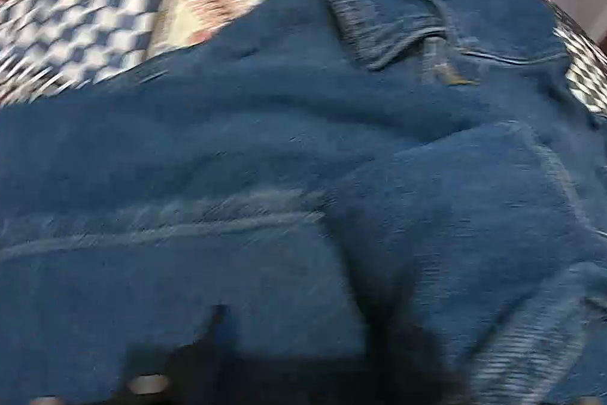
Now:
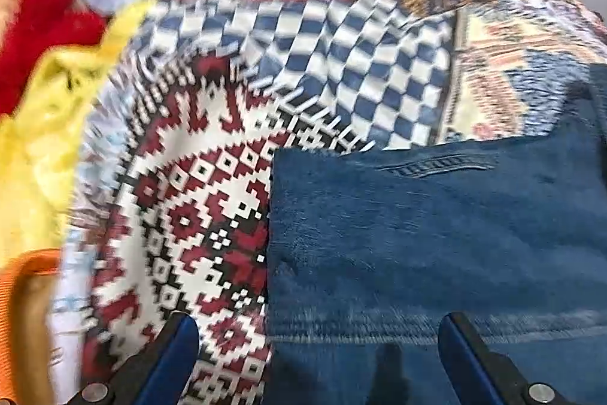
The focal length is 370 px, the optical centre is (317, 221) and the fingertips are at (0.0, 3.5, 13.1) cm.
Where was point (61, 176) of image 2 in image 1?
out of view
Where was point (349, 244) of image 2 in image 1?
[12, 174]
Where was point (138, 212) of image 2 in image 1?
out of view
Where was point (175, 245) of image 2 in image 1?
out of view
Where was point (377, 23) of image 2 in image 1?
out of view
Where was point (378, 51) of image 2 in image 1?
[95, 2]
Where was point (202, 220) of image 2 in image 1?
out of view
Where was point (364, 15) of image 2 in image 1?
out of view
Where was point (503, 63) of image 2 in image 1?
out of view
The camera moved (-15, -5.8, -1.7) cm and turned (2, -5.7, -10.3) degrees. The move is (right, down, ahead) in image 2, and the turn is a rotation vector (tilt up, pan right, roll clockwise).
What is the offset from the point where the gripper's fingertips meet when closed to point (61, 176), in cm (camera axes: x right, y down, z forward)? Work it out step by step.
In image 1: out of view, so can't triangulate
Depth ≈ 14.7 cm
Right of the camera ≈ -12.4 cm
Down from the camera ≈ -2.2 cm
From the fingertips = (right, down, depth) − fingertips = (-12.4, -2.2, 14.7) − (0.0, 3.5, 13.1) = (-12.4, -5.7, 1.6) cm
Between the fingers? no
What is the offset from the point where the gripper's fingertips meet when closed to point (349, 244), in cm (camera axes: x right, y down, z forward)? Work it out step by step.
In image 1: (12, 174)
Lens distortion: too large to triangulate
Depth ≈ 17.0 cm
Right of the camera = (x − centre x) × depth ÷ focal length = (349 − 317) × 17.0 ÷ 370 = 1.5 cm
Down from the camera = (y − centre y) × depth ÷ focal length = (244 − 221) × 17.0 ÷ 370 = 1.1 cm
From the fingertips = (right, down, depth) − fingertips = (1.5, 1.1, 17.0) − (0.0, 3.5, 13.1) = (1.5, -2.4, 3.9) cm
Between the fingers? no
